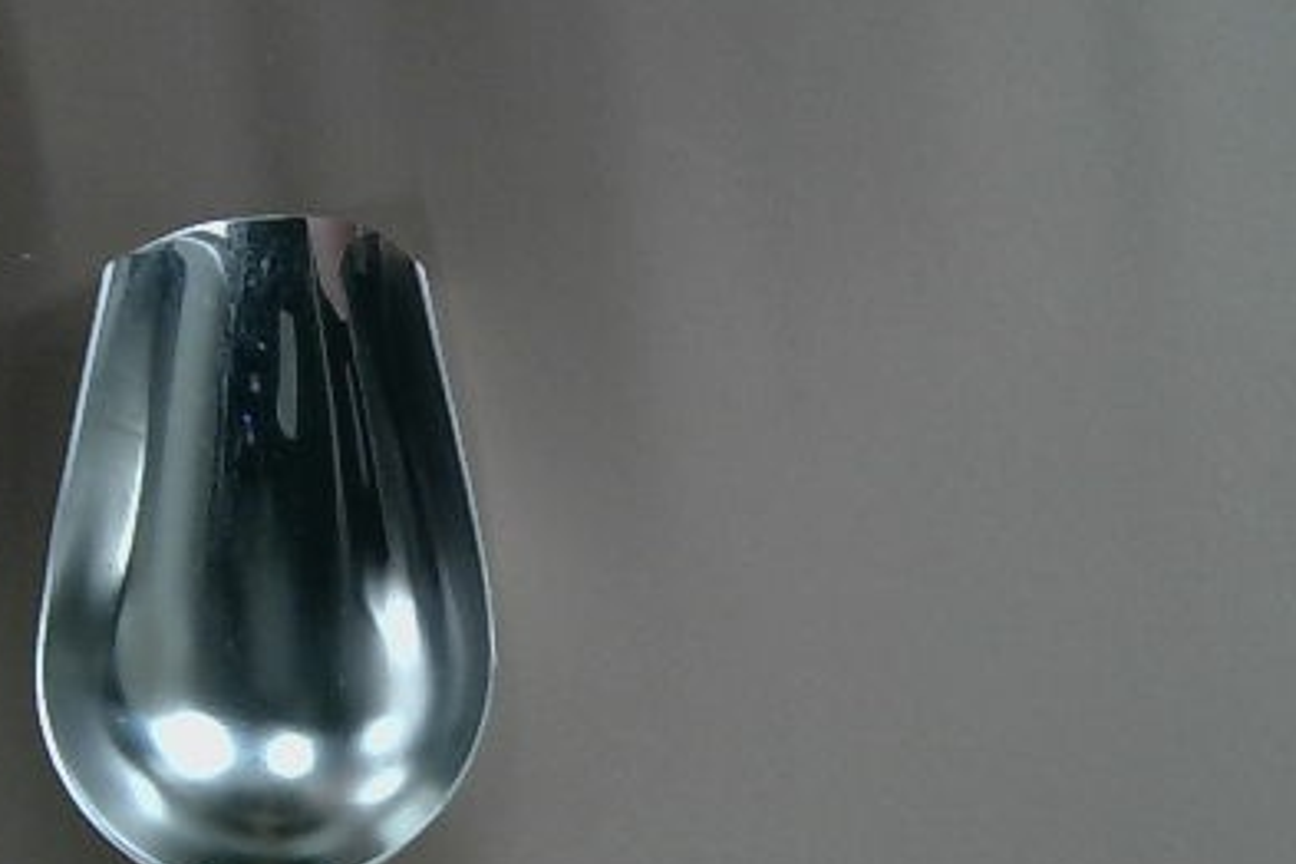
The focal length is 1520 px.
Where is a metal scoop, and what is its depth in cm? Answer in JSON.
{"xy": [262, 611], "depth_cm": 33.5}
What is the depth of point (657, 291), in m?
0.348
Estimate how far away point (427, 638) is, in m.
0.335
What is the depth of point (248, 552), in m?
0.334
